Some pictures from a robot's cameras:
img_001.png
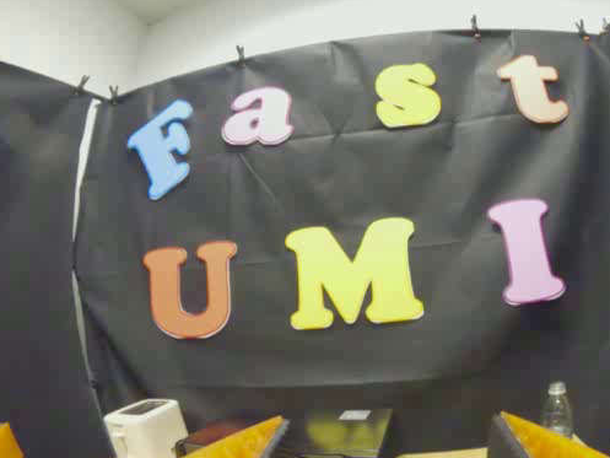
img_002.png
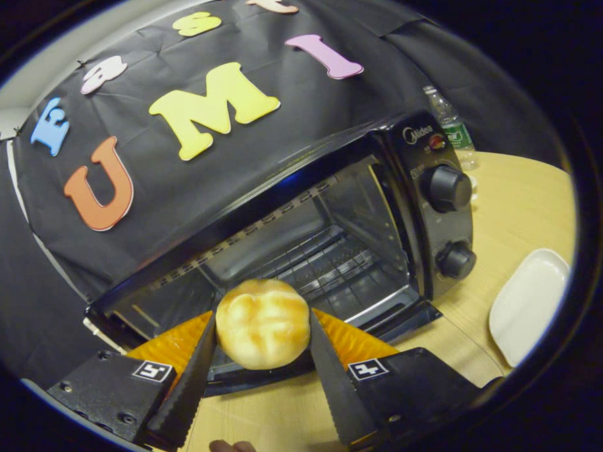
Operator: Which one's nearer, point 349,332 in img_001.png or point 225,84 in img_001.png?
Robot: point 349,332 in img_001.png
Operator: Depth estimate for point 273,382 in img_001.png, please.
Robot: roughly 1.01 m
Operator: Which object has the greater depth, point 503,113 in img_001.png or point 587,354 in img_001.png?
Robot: point 503,113 in img_001.png
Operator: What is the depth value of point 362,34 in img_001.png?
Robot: roughly 1.26 m
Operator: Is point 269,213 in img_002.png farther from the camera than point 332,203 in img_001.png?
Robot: no
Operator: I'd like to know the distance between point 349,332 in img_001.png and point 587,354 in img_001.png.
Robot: roughly 0.66 m
